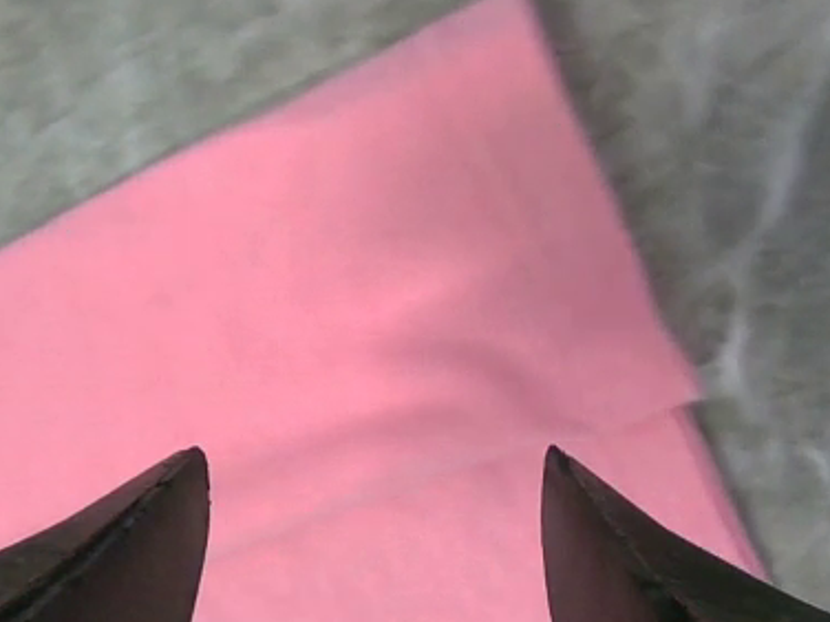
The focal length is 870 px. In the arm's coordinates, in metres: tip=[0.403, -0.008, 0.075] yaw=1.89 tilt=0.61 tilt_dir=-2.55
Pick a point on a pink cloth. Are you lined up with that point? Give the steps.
Pink cloth: pixel (376, 294)
Spot straight below the gripper: (429, 369)
Gap right in the image ~ -0.013 m
Gap up in the image ~ 0.018 m
Image right, in the arm's axes = (cos(yaw), sin(yaw)) = (cos(1.89), sin(1.89)) = (-0.314, 0.949)
Image up, in the arm's axes = (-sin(yaw), cos(yaw)) = (-0.949, -0.314)
Move = gap right * image right + gap up * image up = -0.013 * (-0.314, 0.949) + 0.018 * (-0.949, -0.314) = (-0.013, -0.018) m
Goal = tip + move = (0.403, -0.008) + (-0.013, -0.018) = (0.390, -0.026) m
Distance to move = sqrt((-0.013)**2 + (-0.018)**2) = 0.022 m
Lined up (within 0.02 m)? 0.022 >= 0.02, so no
